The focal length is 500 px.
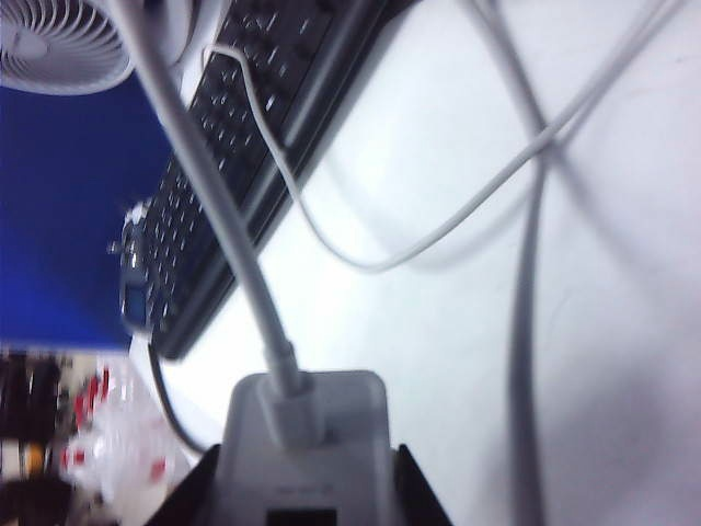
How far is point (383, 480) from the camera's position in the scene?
3.37 inches

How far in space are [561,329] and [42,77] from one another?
0.550 meters

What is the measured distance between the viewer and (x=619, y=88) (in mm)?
148

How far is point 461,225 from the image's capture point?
0.623 feet

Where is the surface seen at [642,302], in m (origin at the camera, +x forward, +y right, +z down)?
(0.135, 0.077, 0.011)

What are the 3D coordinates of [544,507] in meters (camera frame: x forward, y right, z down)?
(0.147, 0.055, 0.073)

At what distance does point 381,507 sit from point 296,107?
221mm

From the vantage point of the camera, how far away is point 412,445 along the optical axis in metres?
0.196

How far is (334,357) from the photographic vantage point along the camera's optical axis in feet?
0.797

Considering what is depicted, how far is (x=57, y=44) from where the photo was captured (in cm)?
48.2

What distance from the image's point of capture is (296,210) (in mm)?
292

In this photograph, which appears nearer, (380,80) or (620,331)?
(620,331)

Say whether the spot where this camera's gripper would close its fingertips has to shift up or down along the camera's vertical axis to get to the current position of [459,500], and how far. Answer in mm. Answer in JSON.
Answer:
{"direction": "down", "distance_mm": 46}

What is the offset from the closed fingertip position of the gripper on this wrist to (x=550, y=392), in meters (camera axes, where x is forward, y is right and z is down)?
(0.057, 0.068, 0.003)

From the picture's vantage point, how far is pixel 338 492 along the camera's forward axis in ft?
0.277

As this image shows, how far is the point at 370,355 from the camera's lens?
8.72 inches

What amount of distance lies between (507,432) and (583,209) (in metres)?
0.074

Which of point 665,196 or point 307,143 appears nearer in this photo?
point 665,196

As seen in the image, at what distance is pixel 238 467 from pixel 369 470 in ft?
0.075

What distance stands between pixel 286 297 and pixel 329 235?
52mm

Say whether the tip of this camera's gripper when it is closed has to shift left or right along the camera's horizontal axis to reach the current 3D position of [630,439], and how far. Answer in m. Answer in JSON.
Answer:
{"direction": "right", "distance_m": 0.081}

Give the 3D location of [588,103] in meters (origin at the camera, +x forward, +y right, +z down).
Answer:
(0.155, 0.072, -0.049)

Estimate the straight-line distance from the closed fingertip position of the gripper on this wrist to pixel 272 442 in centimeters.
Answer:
1.0

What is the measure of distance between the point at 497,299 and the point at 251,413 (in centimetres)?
10.5

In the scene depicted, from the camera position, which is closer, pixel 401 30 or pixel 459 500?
pixel 459 500
